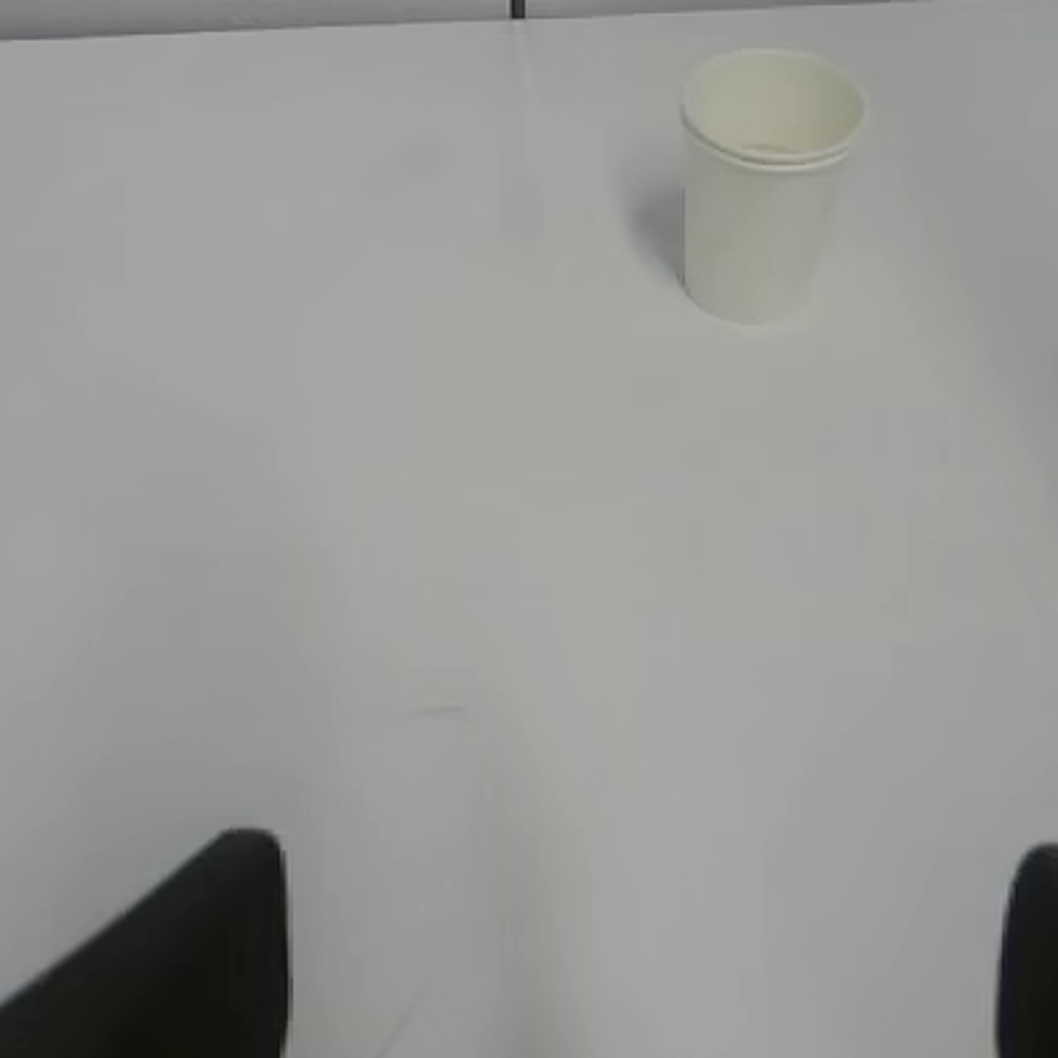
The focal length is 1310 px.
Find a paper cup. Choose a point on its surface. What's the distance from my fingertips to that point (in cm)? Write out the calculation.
Where the fingertips would meet: pixel (659, 895), depth ≈ 12.0 cm
Paper cup: pixel (774, 115), depth ≈ 51.4 cm
Ahead = object depth − fingertip depth = 51.4 − 12.0 = 39.4 cm
Right of the fingertips ≈ 5.2 cm
Down from the fingertips ≈ -20.2 cm
Total distance = √(ahead² + right² + down²) = √(39.4² + 5.2² + (-20.2)²) = 44.6 cm
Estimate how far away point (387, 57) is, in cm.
64.9
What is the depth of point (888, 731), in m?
0.41
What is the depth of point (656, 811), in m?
0.38
